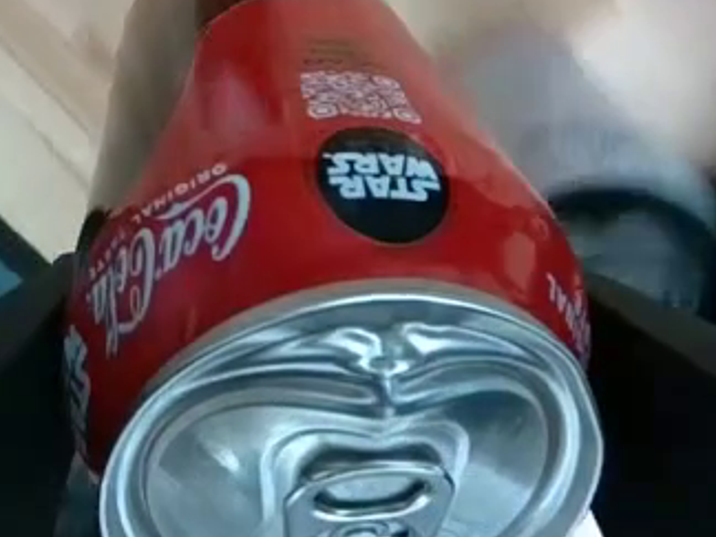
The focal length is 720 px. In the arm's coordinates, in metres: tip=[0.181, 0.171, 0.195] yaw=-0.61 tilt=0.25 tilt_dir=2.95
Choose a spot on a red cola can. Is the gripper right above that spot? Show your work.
Red cola can: at (325, 337)
Going straight down, the gripper lands at: (330, 292)
Offset right in the picture ≈ 0.004 m
Offset up in the picture ≈ 0.024 m, after correcting for the viewing angle (in raw pixels, the point is below the landing spot)
Picture right, in the arm's axes = (cos(yaw), sin(yaw)) = (cos(-0.61), sin(-0.61)) = (0.820, -0.573)
Picture up, in the arm's axes = (-sin(yaw), cos(yaw)) = (0.573, 0.820)
Move = offset right * picture right + offset up * picture up = 0.004 * (0.820, -0.573) + 0.024 * (0.573, 0.820) = (0.017, 0.017) m
Target = tip + move = (0.181, 0.171) + (0.017, 0.017) = (0.198, 0.188) m
Length of the move = sqrt(0.017^2 + 0.017^2) = 0.024 m
Lined up (within 0.02 m)? 0.024 >= 0.02, so no
